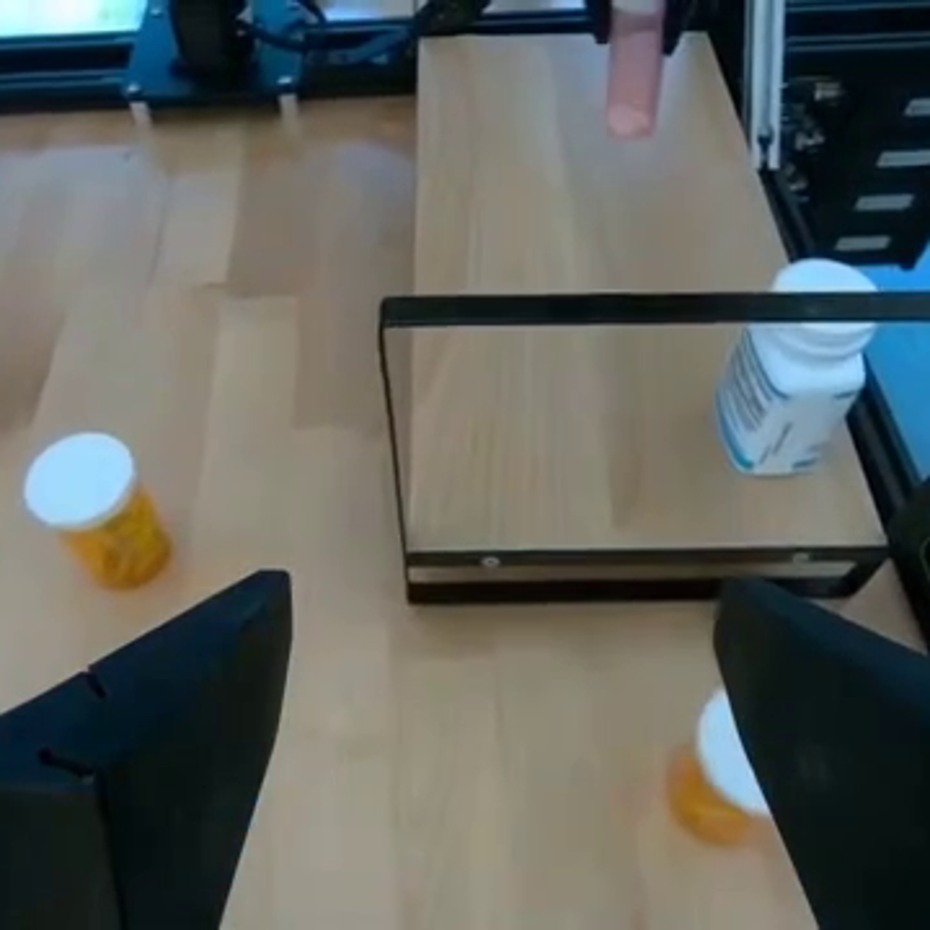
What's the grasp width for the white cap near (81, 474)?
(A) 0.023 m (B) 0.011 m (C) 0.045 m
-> C
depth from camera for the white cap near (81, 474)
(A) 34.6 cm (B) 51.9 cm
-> A
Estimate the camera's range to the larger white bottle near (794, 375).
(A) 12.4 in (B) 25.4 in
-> A
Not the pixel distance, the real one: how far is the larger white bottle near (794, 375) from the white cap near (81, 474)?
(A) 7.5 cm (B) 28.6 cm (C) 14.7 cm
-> B
